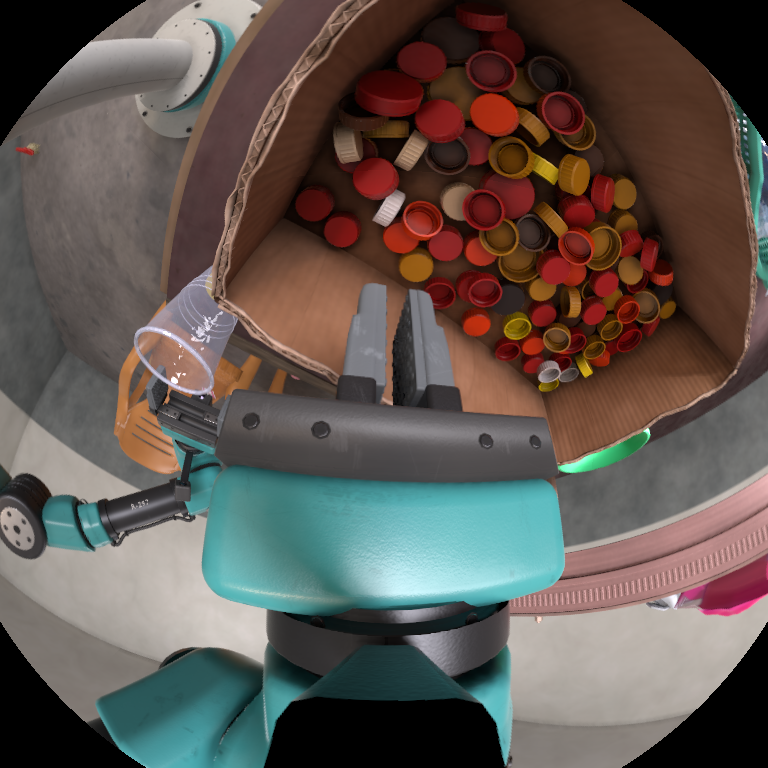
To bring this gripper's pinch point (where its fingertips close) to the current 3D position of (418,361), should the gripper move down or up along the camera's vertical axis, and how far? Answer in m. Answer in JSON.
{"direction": "down", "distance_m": 0.024}

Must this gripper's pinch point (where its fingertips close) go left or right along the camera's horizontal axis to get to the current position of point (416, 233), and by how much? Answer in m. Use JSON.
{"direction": "right", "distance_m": 0.021}

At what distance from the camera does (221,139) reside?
12.9cm

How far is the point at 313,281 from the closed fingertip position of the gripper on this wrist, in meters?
0.097

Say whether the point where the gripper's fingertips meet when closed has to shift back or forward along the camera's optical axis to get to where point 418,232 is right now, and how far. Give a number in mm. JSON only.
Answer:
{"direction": "forward", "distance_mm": 59}

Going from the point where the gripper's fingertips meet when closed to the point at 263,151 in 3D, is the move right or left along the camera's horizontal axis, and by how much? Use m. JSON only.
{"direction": "left", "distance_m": 0.049}

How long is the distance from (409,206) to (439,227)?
0.090 ft

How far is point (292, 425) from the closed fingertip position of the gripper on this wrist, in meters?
0.081

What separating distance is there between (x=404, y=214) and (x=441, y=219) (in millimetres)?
29

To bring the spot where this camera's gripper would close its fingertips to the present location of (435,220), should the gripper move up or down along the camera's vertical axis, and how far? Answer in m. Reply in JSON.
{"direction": "up", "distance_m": 0.097}

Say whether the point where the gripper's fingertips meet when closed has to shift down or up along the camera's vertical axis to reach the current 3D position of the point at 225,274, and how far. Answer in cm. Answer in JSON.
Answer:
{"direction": "up", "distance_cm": 2.6}

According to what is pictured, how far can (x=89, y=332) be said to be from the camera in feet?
4.223

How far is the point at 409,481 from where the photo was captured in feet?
0.205

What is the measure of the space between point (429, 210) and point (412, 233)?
0.029 meters

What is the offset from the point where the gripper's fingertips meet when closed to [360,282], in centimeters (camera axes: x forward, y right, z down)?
(9.3, -2.3, -5.5)

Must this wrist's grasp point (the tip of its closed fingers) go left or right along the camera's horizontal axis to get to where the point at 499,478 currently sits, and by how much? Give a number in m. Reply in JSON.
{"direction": "right", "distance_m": 0.027}

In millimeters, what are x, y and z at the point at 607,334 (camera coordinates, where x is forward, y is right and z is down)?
(235, 257, -57)

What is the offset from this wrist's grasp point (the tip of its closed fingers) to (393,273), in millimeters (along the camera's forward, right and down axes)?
(110, 6, -71)

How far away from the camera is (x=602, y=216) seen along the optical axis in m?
0.150

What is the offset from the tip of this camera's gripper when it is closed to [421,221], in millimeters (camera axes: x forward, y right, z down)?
(57, 26, -95)
